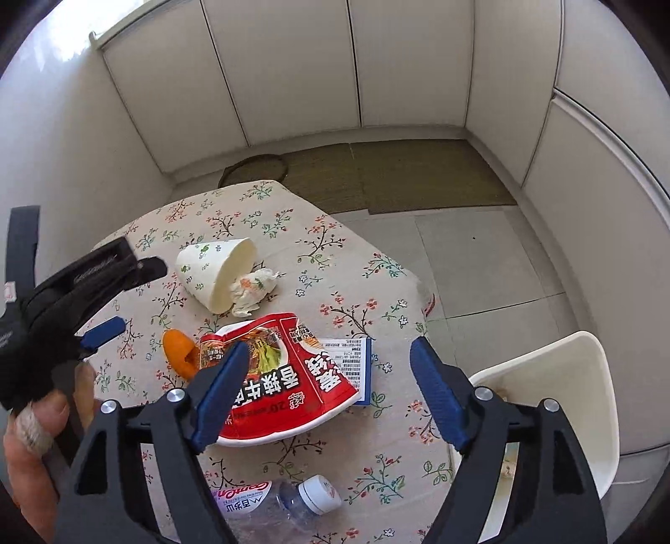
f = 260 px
Estimate the camera's range to the noodle bowl at pixel (289, 377).
160 mm
Estimate the camera's range to the point at (434, 91).
641 mm
Estimate the camera's range to the point at (435, 90).
634 mm
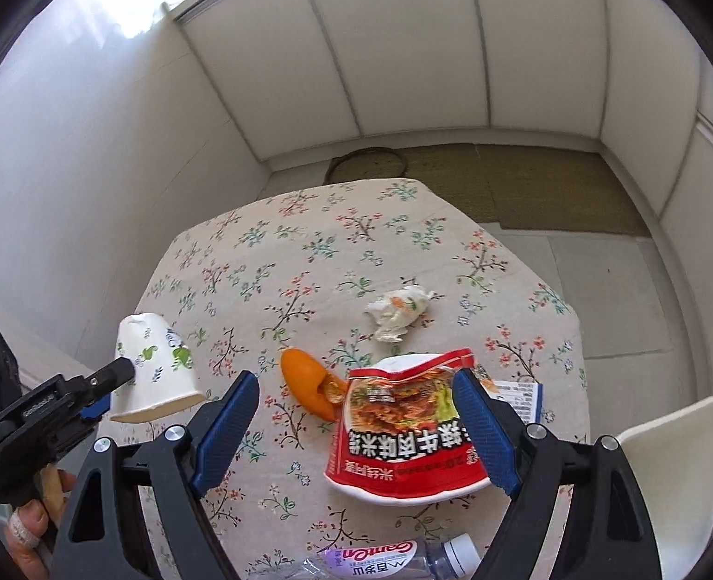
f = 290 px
Estimate the camera's range to the point at (186, 398).
167 mm
Estimate the camera's range to the orange peel at pixel (306, 383).
212 mm
Estimate the camera's range to the brown floor mat at pixel (524, 188).
630 mm
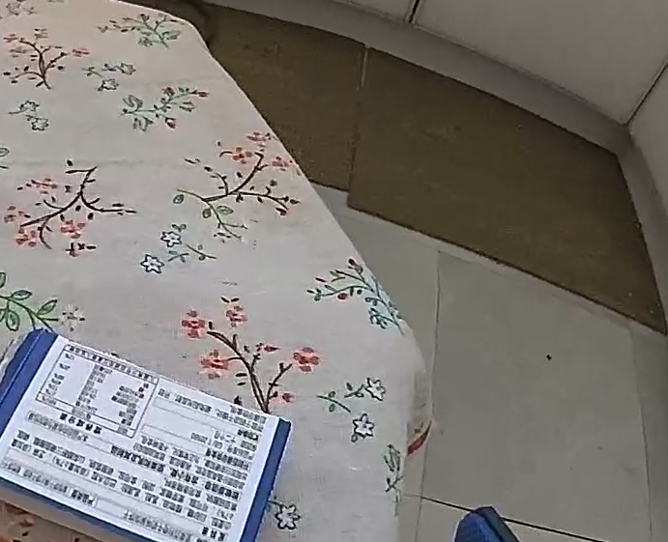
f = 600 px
Estimate the camera's range to the point at (42, 143).
255 mm
Estimate the camera's range to the point at (242, 185).
286 mm
Estimate the camera's range to the point at (583, 408).
607 mm
